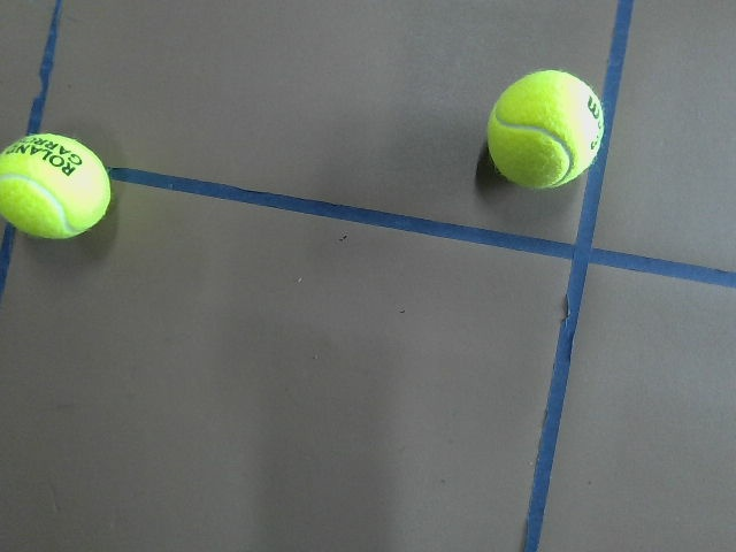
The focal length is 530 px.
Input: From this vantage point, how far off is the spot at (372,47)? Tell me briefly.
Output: 37.2cm from the camera.
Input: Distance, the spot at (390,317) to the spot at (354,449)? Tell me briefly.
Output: About 9.2cm, straight-line.
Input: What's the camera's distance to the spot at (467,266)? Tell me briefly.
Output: 35.9cm from the camera.
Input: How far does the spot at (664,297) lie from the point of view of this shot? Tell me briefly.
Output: 34.7cm or so.
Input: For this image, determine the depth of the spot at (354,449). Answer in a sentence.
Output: The camera is 35.9cm from the spot at (354,449).
